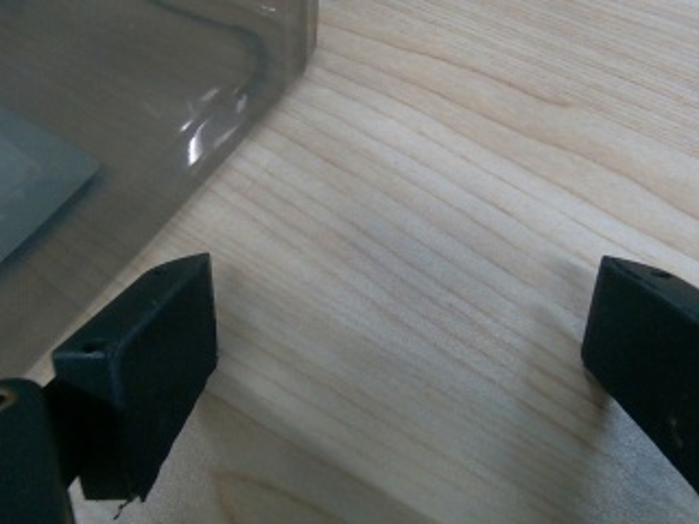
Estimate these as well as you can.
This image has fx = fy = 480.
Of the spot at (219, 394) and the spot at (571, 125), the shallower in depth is the spot at (219, 394).
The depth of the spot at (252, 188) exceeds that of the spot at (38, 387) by 6.2 cm.
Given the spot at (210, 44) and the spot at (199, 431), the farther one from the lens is the spot at (210, 44).
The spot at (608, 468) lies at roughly 9.0 cm from the camera.
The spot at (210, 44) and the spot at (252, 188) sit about 5.9 cm from each other.
